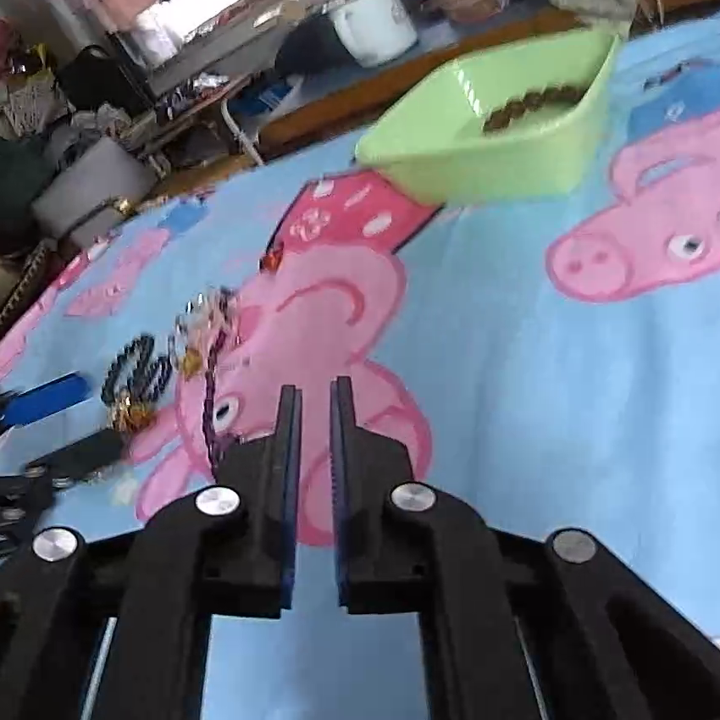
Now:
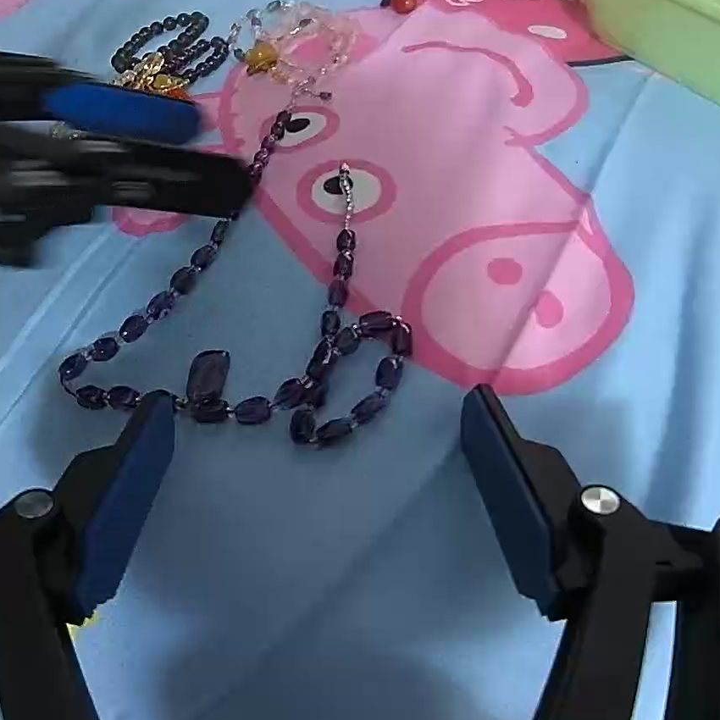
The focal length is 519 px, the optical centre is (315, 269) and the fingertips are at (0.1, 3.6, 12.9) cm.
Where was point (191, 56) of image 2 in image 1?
[148, 379]
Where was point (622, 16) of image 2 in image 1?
[417, 184]
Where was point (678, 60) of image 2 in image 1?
[474, 189]
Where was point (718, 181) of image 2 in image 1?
[512, 292]
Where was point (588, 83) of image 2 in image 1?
[406, 264]
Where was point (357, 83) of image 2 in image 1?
[251, 358]
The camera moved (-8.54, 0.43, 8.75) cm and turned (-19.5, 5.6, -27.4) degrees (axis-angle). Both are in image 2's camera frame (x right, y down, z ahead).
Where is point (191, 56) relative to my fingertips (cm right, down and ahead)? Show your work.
In image 1: (148, 379)
Lens distortion: large, but it has little effect on this depth
Without the rotation = (148, 379) rotated by (19.5, -5.6, 27.4) degrees = (98, 101)
Parallax in x = 98 - 191 = -93 px
Pixels from centre = 98 - 315 = -217 px
Depth = (focal length · move right - pixels from centre · move ahead) / parallax = (519 · (-8.54) - (-217) · 8.75) / (-93) = (-4432.26 - (-1898.75)) / (-93) = -2533.51 / (-93) = 27.2 cm
Right of the camera ≈ -7.1 cm
Down from the camera ≈ -12.2 cm
From the fingertips = (right, down, depth) - fingertips = (-7.1, -12.2, 27.2) - (0.1, 3.6, 12.9) = (-7.2, -15.8, 14.3) cm
Between the fingers? no
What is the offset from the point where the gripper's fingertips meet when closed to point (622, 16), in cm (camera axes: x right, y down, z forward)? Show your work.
In image 1: (417, 184)
Lens distortion: too large to triangulate
Depth ≈ 22.2 cm
Right of the camera ≈ 16.7 cm
Down from the camera ≈ -13.8 cm
From the fingertips = (right, down, depth) - fingertips = (16.7, -13.8, 22.2) - (0.1, 3.6, 12.9) = (16.6, -17.4, 9.3) cm
Between the fingers? no
